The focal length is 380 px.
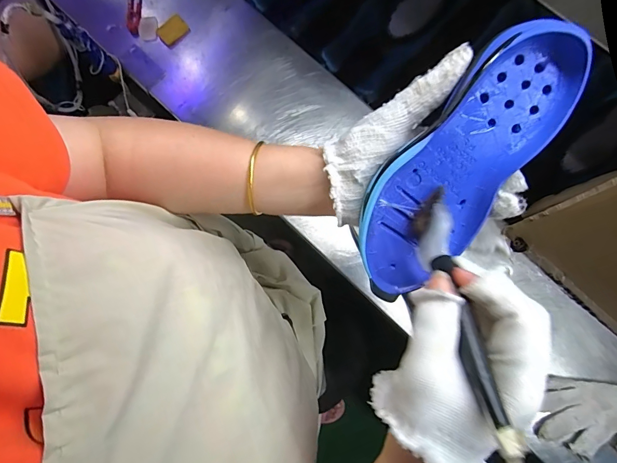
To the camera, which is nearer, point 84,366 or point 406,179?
point 84,366

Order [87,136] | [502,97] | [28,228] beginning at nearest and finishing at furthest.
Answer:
[28,228], [502,97], [87,136]

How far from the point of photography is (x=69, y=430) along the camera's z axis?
14.6 centimetres

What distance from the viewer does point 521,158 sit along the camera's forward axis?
252mm

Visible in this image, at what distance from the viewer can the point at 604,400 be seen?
0.525m

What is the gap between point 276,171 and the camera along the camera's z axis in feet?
0.963

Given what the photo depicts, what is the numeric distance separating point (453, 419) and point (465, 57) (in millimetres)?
216

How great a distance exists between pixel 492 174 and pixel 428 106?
6.5 centimetres

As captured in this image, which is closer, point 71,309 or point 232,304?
point 71,309

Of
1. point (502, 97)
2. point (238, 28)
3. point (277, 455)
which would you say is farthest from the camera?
point (238, 28)

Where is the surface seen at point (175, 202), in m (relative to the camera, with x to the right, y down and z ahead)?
(-0.112, -0.024, 0.316)

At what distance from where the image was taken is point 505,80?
24.6cm

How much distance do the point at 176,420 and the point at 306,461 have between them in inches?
5.10

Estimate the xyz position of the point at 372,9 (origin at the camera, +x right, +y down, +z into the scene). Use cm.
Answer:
(12.2, -42.5, 72.0)

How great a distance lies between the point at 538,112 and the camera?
251mm

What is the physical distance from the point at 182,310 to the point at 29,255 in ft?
0.247

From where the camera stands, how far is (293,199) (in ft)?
0.987

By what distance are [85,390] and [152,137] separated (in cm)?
20.0

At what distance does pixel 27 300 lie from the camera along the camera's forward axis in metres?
0.154

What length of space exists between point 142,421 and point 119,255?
0.081 meters

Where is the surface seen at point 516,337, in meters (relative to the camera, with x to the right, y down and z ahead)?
(0.109, 0.055, 0.197)

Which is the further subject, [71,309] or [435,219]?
[435,219]

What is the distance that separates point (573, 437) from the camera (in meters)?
0.534
